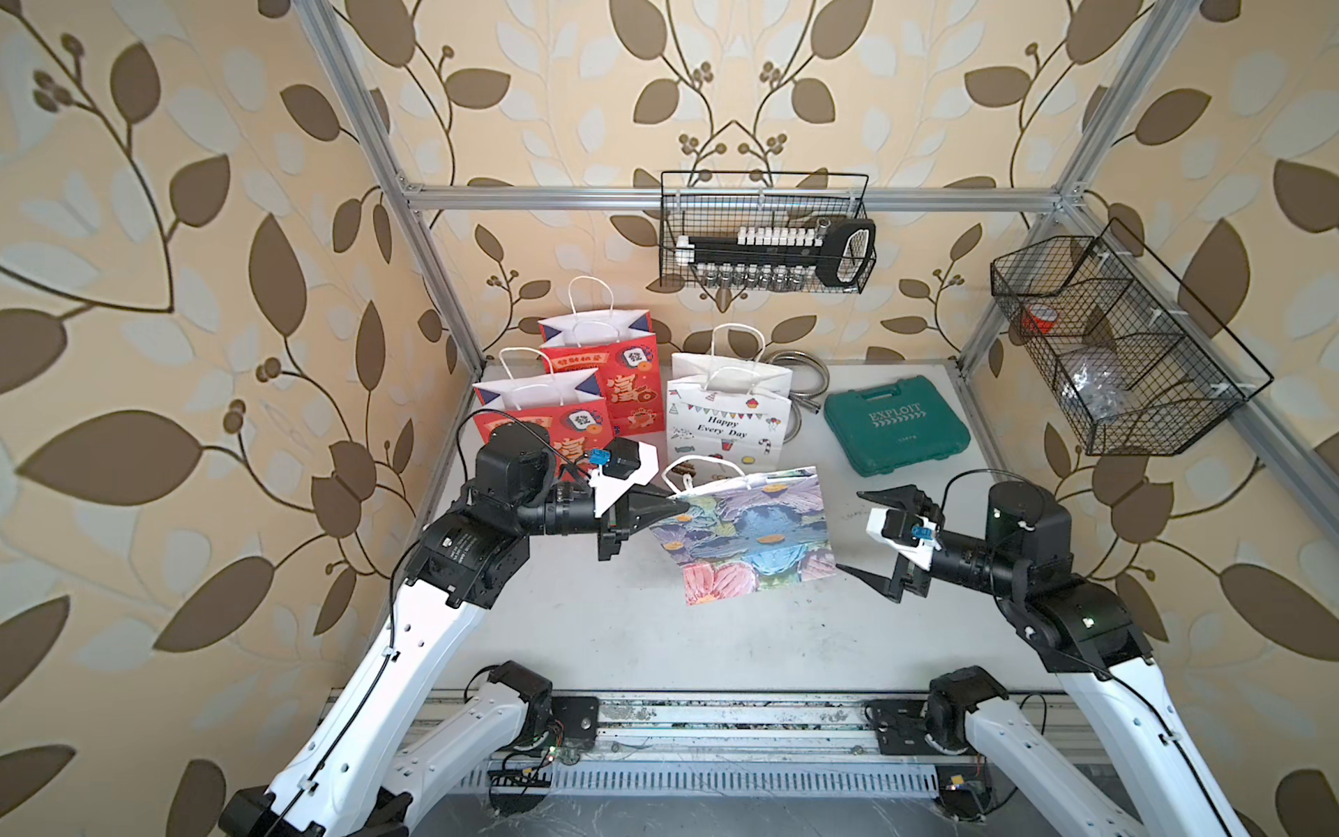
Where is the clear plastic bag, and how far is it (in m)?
(1101, 390), 0.720 m
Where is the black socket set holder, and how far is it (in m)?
(833, 252), 0.849 m
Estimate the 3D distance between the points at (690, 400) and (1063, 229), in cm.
73.1
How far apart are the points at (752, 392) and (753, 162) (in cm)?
40.8
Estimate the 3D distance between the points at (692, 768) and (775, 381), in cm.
58.3
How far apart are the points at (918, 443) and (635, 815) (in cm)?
78.9
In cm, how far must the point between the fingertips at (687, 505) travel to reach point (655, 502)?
4.7
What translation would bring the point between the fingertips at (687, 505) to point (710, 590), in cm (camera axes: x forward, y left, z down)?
11.6, -3.1, 13.7
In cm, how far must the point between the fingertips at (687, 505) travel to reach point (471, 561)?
23.2
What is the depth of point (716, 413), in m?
0.873
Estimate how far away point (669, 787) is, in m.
0.712
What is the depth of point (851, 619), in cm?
85.3
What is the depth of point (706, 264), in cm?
86.8
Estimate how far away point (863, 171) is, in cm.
90.0
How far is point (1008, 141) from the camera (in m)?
0.865
